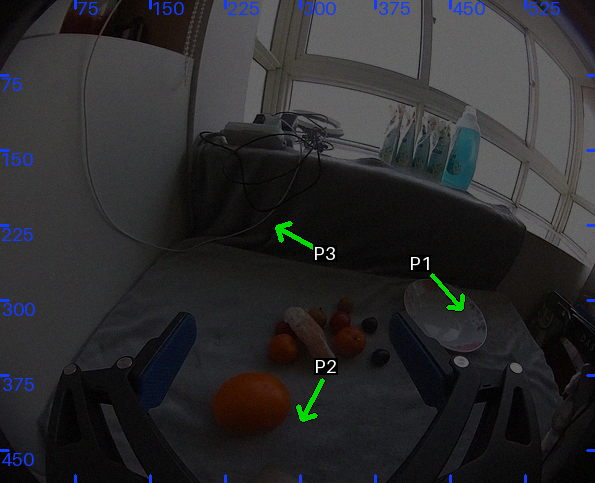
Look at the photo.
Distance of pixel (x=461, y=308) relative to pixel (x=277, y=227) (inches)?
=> Just about 16.0 inches.
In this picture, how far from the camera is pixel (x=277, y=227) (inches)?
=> I'd estimate 18.1 inches.
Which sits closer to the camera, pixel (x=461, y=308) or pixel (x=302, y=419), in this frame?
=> Pixel (x=302, y=419), by the look of it.
